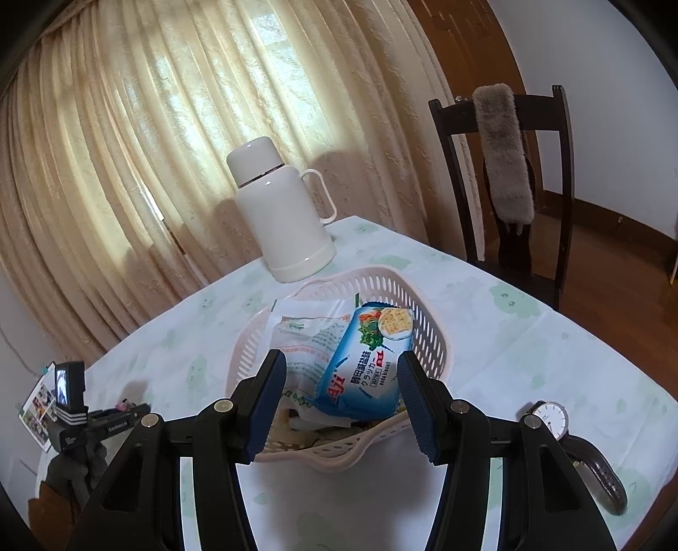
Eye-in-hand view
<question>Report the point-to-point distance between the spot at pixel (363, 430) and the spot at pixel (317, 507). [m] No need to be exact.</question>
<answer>0.08</answer>
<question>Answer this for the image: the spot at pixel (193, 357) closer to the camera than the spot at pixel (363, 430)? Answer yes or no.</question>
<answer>No</answer>
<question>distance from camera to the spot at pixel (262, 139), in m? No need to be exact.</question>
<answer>0.35</answer>
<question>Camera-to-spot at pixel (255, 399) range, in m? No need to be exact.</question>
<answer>0.08</answer>
